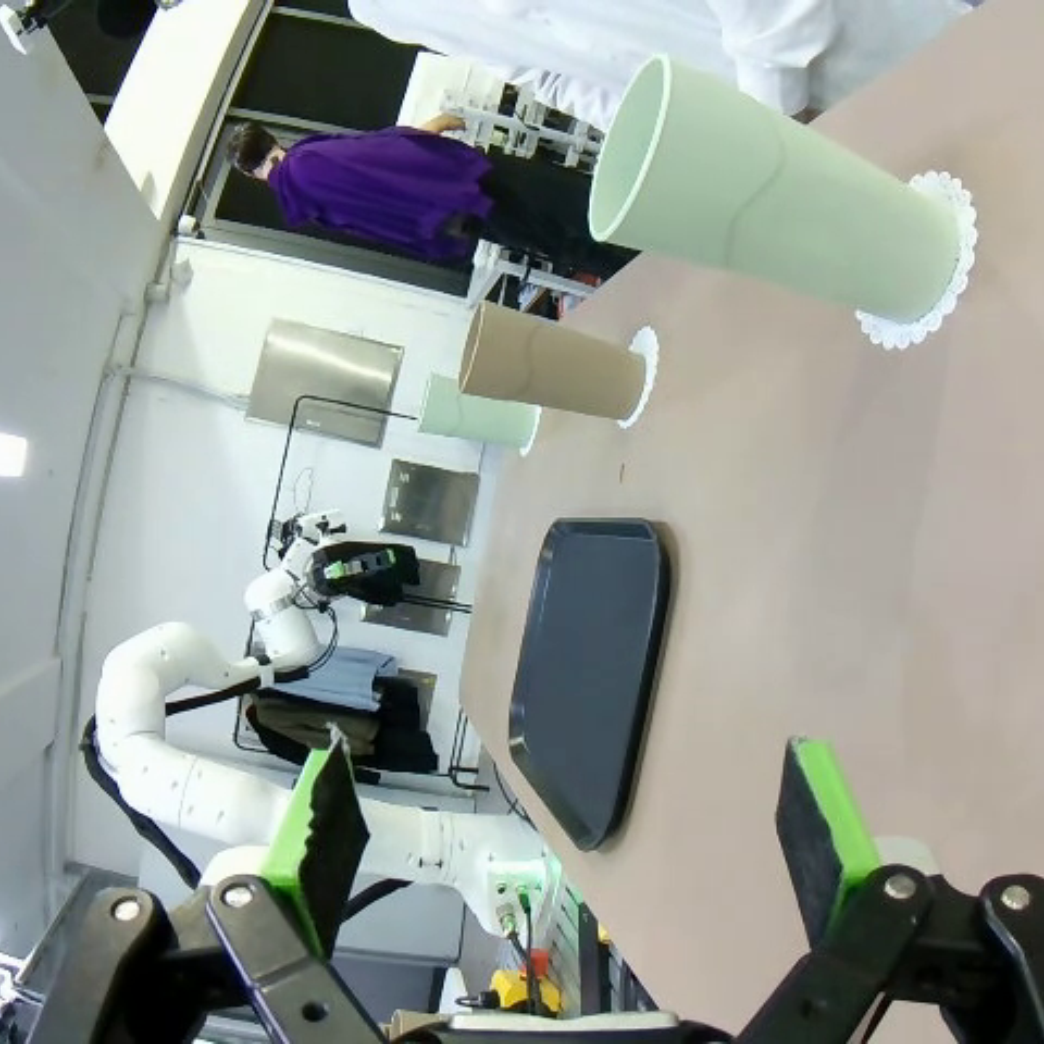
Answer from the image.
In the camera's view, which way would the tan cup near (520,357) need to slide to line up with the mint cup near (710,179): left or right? right
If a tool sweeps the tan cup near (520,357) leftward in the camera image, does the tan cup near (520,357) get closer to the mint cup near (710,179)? no
